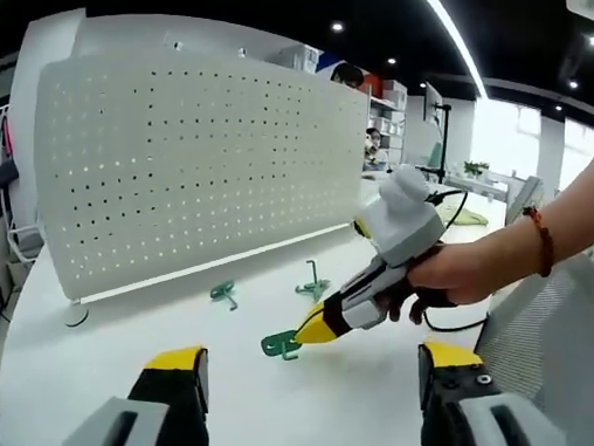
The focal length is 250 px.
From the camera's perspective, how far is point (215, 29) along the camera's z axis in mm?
2167

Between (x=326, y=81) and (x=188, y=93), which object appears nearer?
(x=188, y=93)

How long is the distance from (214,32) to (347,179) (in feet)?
9.46

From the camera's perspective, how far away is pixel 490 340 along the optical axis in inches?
9.58

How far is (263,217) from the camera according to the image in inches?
19.14

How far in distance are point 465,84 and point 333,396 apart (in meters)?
6.22

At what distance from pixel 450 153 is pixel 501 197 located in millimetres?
2471

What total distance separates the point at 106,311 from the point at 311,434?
32.7 centimetres

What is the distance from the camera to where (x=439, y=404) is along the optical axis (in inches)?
2.21

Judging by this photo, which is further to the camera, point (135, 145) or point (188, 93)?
point (188, 93)

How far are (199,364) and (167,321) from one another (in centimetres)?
24.8

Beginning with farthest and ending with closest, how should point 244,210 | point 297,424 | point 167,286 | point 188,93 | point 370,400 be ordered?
point 244,210, point 167,286, point 188,93, point 370,400, point 297,424

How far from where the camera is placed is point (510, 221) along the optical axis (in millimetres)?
764

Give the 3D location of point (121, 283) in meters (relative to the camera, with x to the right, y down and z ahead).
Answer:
(-0.291, 0.095, 0.322)

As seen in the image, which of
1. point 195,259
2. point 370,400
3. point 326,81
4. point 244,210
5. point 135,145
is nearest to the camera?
point 370,400

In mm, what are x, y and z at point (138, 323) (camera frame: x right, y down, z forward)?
(-221, 135, 270)

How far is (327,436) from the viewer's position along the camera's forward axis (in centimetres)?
15.5

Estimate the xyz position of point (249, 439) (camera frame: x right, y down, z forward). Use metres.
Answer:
(-0.044, 0.185, 0.149)

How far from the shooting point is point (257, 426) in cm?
16.3

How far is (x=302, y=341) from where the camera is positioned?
0.751 feet

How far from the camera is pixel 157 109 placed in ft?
0.97

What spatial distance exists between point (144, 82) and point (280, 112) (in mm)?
257
